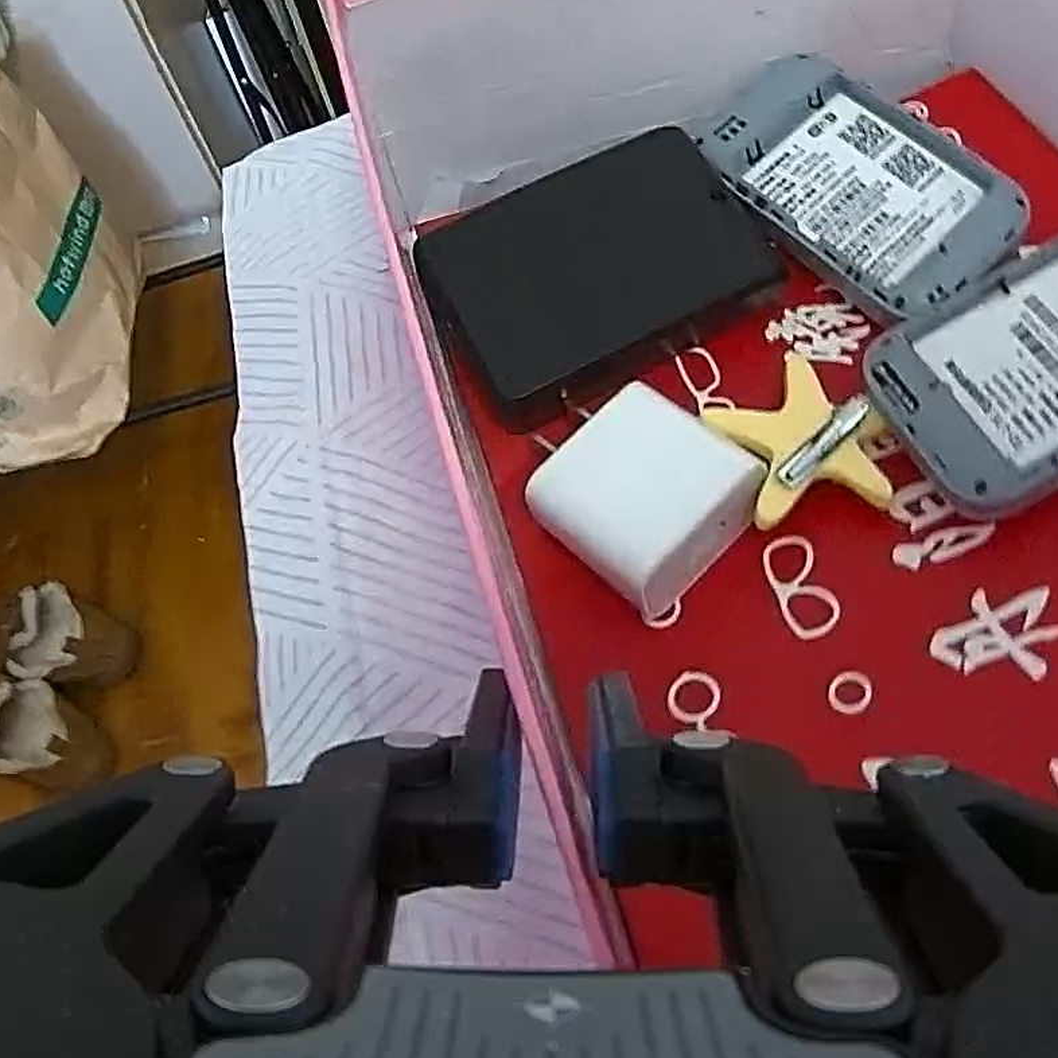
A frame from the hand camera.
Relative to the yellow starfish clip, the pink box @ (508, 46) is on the left in the image.
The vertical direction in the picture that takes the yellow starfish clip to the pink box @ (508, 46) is up.
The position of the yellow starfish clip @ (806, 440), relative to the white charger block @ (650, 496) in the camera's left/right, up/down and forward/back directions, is 4 cm right, 1 cm up and 1 cm forward.
